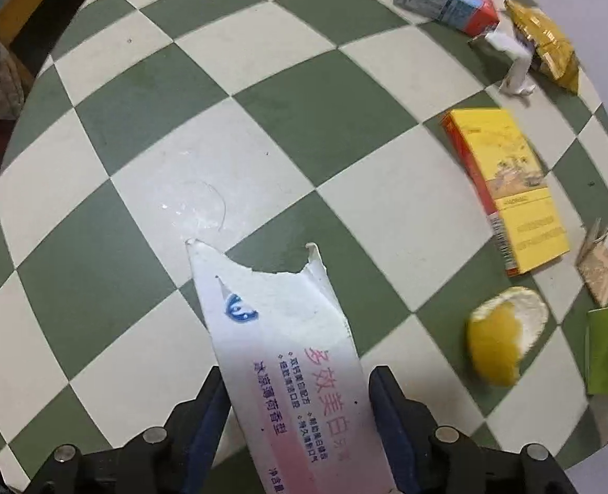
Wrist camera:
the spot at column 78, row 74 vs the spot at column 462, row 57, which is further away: the spot at column 462, row 57
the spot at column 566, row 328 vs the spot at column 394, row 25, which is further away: the spot at column 394, row 25
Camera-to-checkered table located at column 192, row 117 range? 5.1in
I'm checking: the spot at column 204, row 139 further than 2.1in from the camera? yes
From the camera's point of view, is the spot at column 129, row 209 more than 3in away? yes
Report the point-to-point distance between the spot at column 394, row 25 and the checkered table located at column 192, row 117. 5.4in
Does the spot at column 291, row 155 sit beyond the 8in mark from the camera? no
